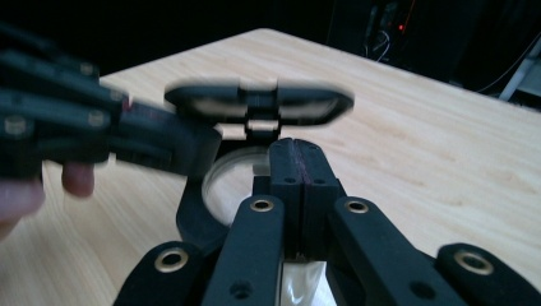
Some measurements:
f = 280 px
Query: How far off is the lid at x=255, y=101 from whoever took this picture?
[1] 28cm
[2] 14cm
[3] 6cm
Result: [2]
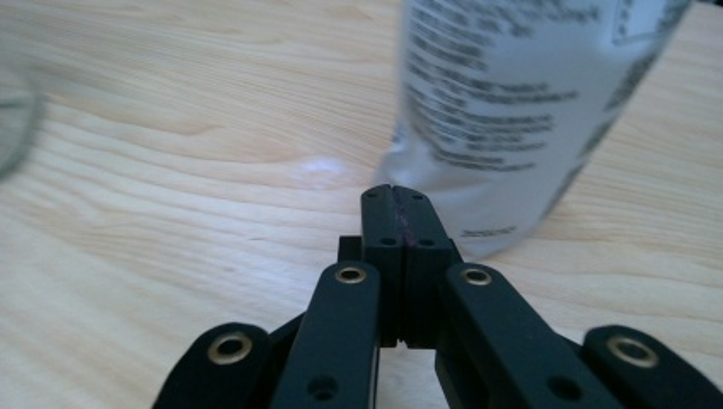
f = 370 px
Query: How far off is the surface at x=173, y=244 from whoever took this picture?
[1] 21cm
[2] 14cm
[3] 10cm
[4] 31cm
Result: [2]
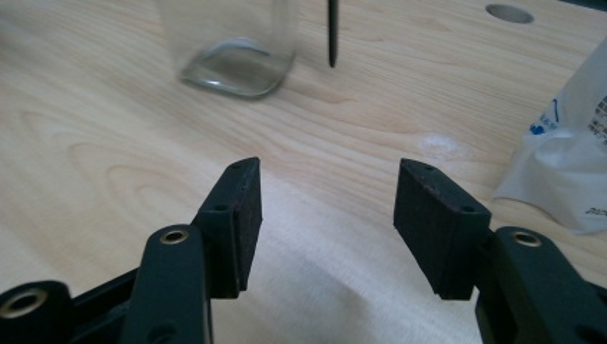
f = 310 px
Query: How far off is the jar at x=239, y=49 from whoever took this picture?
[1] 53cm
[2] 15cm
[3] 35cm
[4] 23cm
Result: [4]
